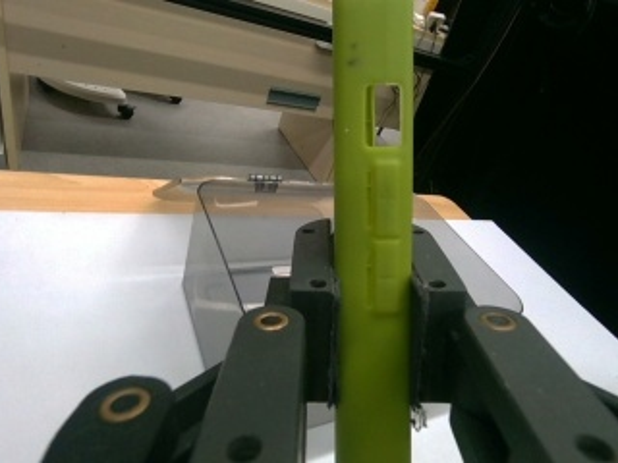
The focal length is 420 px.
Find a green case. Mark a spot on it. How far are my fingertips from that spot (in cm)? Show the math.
Where the fingertips would meet: at (353, 259), depth ≈ 11.4 cm
Green case: at (371, 22), depth ≈ 7.9 cm
Forward = object depth - fingertip depth = 7.9 - 11.4 = -3.5 cm
Right of the fingertips ≈ 0.1 cm
Down from the fingertips ≈ -4.7 cm
Straight-line distance = √(forward² + right² + down²) = √((-3.5)² + 0.1² + (-4.7)²) = 5.9 cm
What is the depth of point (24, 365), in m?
0.268
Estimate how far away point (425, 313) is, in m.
0.078
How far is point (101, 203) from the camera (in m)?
0.444
